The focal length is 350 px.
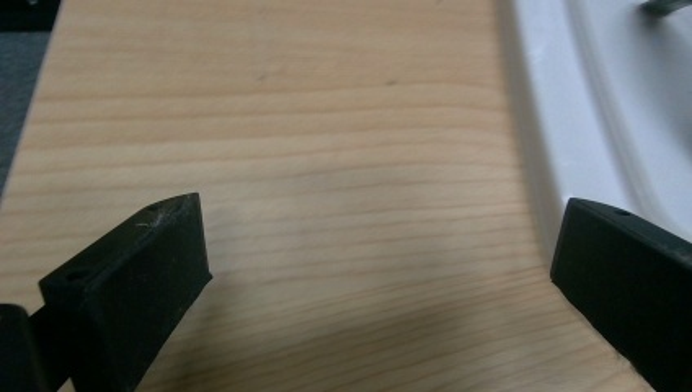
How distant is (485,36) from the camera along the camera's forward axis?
17.6cm

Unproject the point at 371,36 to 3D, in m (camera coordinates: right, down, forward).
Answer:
(0.013, -0.074, 0.164)

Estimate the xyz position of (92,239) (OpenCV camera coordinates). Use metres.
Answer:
(-0.076, 0.013, 0.105)

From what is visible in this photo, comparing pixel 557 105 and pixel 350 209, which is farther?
pixel 557 105

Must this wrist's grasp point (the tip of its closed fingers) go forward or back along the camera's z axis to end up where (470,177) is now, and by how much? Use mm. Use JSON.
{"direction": "forward", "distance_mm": 22}

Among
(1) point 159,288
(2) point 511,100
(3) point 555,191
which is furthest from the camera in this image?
(2) point 511,100

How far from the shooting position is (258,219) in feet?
0.379

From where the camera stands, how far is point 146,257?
64mm

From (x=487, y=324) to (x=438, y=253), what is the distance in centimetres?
2.6

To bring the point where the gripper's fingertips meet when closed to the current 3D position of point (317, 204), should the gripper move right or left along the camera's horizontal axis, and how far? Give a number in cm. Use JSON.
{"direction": "left", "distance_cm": 2.0}

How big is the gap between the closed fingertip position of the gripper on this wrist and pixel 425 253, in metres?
0.021

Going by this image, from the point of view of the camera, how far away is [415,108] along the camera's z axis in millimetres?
147

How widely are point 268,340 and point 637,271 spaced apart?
0.286 feet

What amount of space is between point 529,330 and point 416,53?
0.123 meters

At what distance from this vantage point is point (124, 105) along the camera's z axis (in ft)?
0.421

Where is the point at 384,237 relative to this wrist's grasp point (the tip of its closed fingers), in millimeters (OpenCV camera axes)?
(3, 7, 6)

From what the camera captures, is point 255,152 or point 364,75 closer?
point 255,152

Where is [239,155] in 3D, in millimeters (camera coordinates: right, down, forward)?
(-37, -14, 125)

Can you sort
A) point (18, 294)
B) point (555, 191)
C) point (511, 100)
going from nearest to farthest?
point (18, 294)
point (555, 191)
point (511, 100)

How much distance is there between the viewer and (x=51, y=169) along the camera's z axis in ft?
0.373

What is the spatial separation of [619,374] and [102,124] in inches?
7.43

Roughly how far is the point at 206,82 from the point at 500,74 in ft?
0.428

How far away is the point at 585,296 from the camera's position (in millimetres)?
76

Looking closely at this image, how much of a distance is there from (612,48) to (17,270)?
0.269 meters

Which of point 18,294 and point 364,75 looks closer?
point 18,294

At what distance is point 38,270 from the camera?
0.099 metres

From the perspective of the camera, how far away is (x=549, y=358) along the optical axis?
4.24 inches
